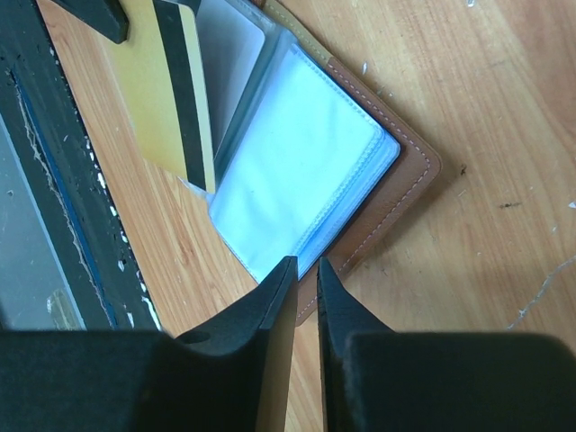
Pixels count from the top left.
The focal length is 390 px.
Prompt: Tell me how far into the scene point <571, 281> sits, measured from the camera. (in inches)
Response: 4.4 inches

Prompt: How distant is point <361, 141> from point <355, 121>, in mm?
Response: 7 millimeters

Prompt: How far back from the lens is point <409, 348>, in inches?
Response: 1.3 inches

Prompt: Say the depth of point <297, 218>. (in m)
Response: 0.160 meters

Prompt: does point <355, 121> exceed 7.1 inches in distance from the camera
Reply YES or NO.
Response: NO

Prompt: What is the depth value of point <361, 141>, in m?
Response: 0.133 meters

